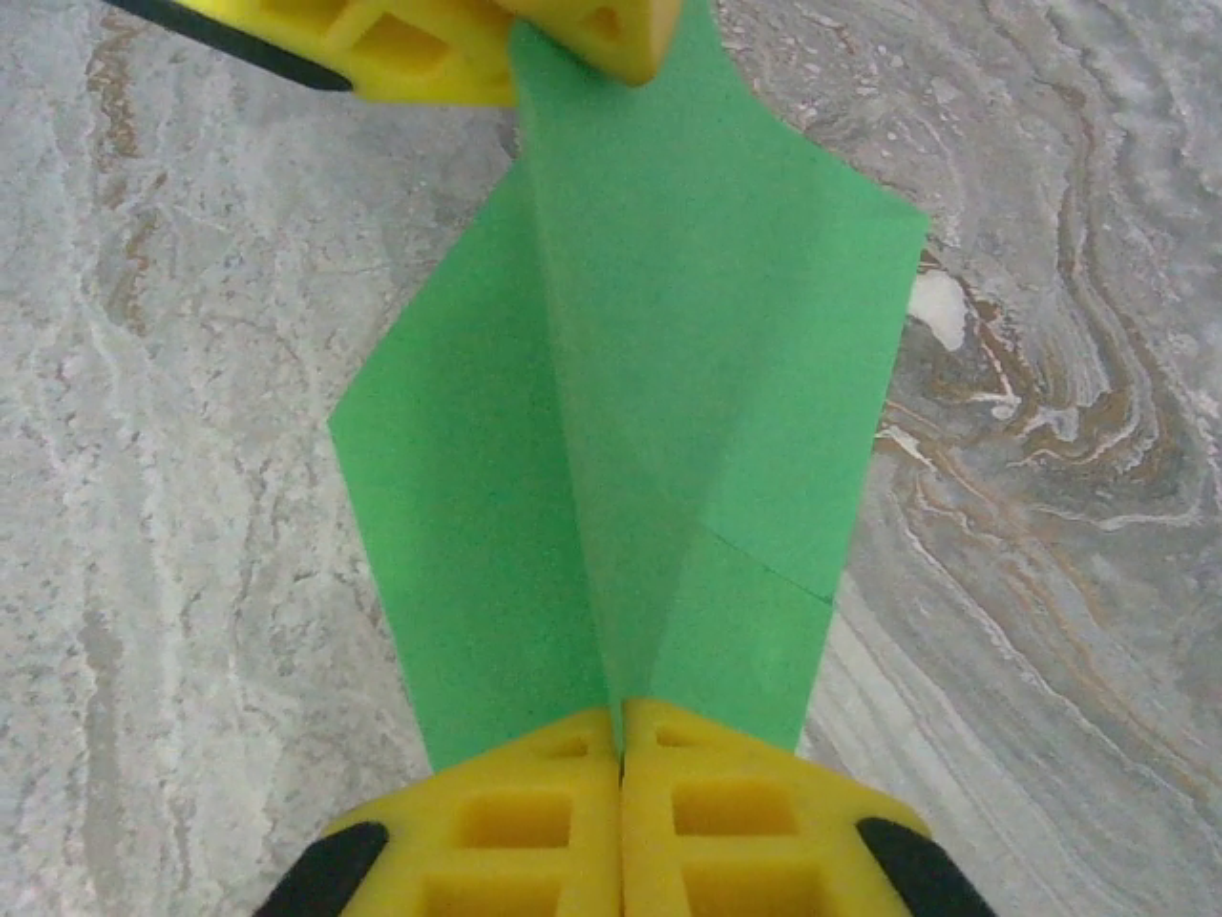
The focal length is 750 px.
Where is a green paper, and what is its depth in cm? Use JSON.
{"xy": [604, 438], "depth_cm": 12.8}
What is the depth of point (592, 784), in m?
0.071
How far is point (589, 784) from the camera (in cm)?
7.1
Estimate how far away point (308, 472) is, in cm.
13.5
